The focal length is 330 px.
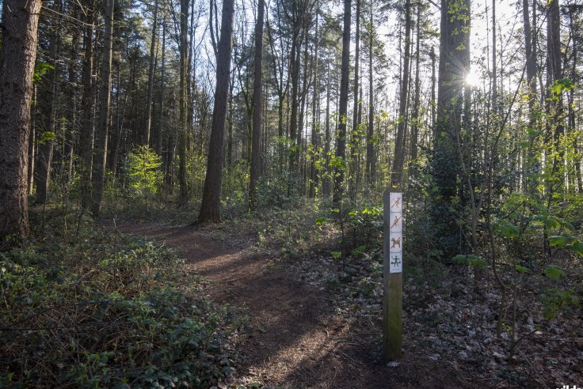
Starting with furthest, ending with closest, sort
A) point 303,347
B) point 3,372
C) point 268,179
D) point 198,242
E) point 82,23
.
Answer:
1. point 268,179
2. point 198,242
3. point 82,23
4. point 303,347
5. point 3,372

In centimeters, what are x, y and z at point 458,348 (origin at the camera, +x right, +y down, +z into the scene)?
(198, 182, 389)

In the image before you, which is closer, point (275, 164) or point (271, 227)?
point (271, 227)

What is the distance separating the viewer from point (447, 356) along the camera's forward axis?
3741 mm

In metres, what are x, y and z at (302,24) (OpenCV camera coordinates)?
(0.53, -8.34, 16.14)

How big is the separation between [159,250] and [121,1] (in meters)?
15.0

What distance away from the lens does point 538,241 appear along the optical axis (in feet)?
24.2

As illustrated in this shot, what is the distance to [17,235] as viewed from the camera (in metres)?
5.20

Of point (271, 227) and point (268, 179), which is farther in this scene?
point (268, 179)

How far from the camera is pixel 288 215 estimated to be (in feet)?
39.5

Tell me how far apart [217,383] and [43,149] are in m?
16.7

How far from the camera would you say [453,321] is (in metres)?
4.41

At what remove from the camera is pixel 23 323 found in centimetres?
298

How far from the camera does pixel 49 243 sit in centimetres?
534

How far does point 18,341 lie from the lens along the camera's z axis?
9.13 feet

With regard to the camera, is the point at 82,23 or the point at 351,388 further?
the point at 82,23

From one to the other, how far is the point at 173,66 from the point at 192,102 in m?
9.23

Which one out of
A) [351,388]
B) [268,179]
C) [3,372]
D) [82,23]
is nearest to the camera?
[3,372]

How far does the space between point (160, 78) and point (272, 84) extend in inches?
359

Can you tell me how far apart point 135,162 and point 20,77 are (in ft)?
41.7

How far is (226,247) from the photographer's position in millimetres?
8924

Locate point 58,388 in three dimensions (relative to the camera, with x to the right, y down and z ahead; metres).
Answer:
(-1.66, 1.38, 2.42)

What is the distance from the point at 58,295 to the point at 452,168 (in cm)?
633
